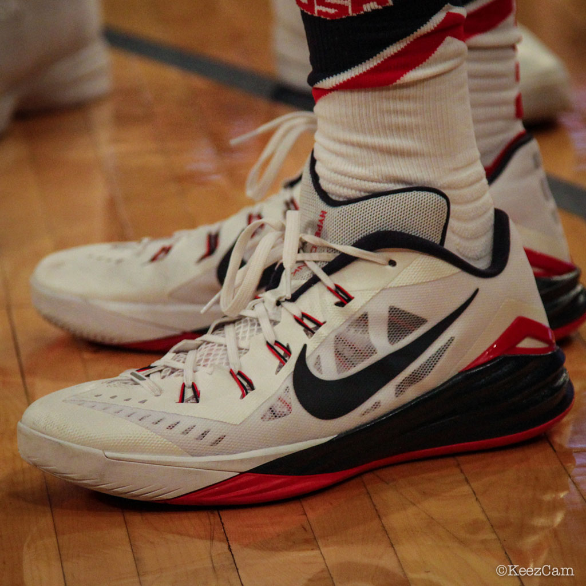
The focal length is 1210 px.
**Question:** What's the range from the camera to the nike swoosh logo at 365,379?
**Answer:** 689 mm

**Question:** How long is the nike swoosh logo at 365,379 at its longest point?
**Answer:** 119 mm

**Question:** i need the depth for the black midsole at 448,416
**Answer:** 710 mm

